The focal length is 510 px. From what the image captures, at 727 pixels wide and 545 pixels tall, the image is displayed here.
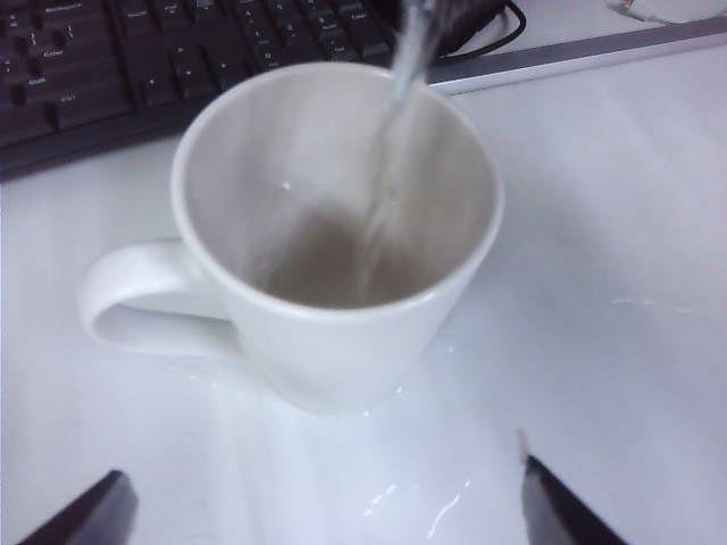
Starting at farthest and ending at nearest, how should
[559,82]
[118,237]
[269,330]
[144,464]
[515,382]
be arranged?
[559,82], [118,237], [515,382], [144,464], [269,330]

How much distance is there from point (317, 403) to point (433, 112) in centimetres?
11.8

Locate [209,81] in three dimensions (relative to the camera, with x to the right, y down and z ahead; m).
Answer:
(-0.087, -0.103, 0.277)

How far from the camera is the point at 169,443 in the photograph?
214mm

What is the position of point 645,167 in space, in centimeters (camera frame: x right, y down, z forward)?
(15.9, -6.2, 30.3)

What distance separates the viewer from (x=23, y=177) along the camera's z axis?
10.62 inches

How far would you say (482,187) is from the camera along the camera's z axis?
0.458ft

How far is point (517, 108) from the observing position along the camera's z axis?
319 mm

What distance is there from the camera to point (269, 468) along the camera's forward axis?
212 mm

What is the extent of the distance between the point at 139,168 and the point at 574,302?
0.237 m

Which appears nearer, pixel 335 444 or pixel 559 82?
pixel 335 444

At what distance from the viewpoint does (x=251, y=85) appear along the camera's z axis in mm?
145

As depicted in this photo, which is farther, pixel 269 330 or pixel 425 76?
pixel 425 76

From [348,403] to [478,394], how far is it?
0.213 feet

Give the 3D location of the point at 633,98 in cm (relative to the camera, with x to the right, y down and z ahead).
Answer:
(16.5, -11.2, 33.0)

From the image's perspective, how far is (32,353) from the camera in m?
0.227

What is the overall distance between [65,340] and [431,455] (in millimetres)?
169

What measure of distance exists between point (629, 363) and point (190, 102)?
0.840 feet

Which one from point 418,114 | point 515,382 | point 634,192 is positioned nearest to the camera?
point 418,114

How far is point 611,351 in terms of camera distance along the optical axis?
0.247 metres

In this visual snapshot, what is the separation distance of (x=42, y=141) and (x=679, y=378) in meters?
0.328

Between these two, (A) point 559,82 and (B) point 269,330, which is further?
(A) point 559,82

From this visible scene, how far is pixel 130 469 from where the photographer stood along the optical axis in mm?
208
